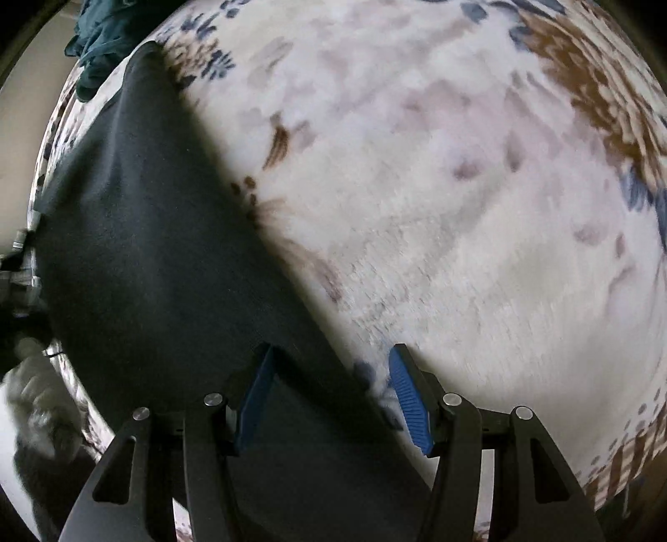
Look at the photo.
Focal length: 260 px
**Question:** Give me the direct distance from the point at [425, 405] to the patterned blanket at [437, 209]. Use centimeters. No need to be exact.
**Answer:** 9 centimeters

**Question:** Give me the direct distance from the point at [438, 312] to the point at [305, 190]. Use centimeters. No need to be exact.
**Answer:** 9 centimeters

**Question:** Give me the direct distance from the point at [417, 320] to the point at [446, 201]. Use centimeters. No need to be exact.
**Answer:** 6 centimeters

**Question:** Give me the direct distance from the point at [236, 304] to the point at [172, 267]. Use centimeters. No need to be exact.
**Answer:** 6 centimeters

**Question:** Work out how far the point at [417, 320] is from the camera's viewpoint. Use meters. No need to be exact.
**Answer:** 0.12 meters

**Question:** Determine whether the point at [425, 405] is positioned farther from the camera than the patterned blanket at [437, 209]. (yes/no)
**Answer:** no

